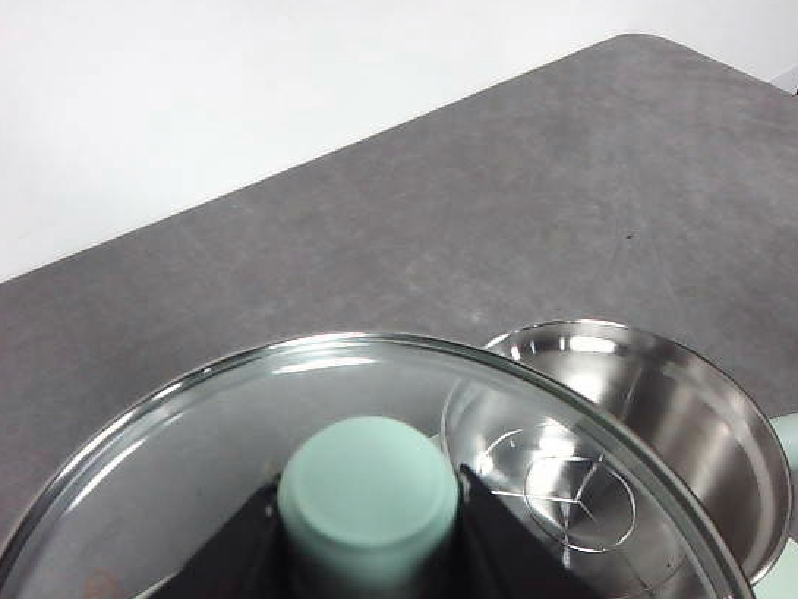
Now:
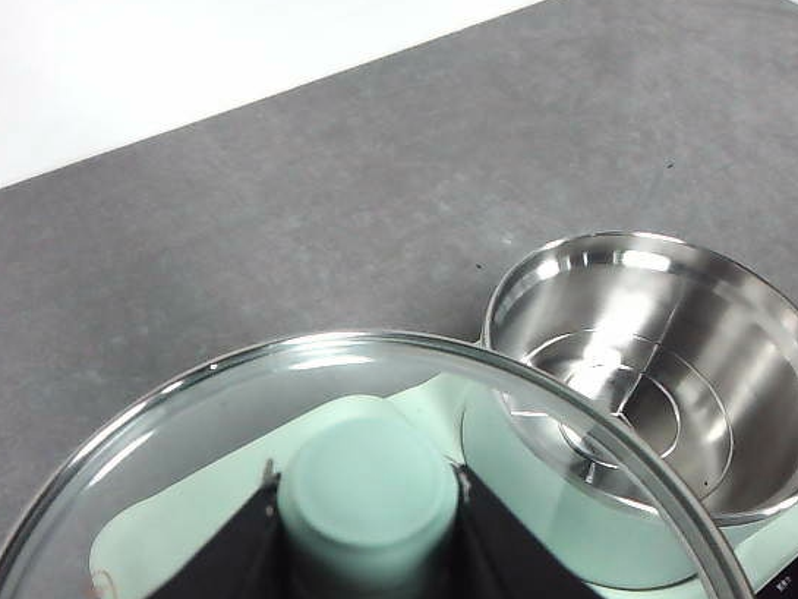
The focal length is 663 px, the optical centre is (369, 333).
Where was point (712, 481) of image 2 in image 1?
[673, 563]
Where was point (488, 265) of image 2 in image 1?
hidden
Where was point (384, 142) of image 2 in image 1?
[354, 227]
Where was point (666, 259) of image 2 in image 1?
[611, 343]
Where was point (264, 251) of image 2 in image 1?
[239, 340]
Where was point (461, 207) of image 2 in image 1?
[430, 286]
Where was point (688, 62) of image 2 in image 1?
[642, 134]
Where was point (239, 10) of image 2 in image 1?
[209, 112]
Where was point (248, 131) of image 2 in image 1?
[223, 221]
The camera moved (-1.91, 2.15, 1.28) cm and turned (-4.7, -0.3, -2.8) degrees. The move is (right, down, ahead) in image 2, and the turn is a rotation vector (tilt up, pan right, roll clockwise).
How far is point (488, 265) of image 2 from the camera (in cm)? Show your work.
In image 1: hidden, so can't triangulate
Depth by eye ~ 52.4 cm
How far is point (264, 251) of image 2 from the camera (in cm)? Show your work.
In image 1: (239, 340)
Lens distortion: small
With the camera's turn undone = (239, 340) rotated by (4.7, 0.3, 2.8) degrees = (243, 279)
Disparity in y = 279 - 251 = 28 px
Pixels from centre = 279 - 333 = -54 px
Depth = (focal length * move down - pixels from centre * move ahead) / disparity = (663 * 2.15 - (-54) * 1.28) / 28 = (1425.45 - (-69.12)) / 28 = 1494.57 / 28 = 53.4 cm
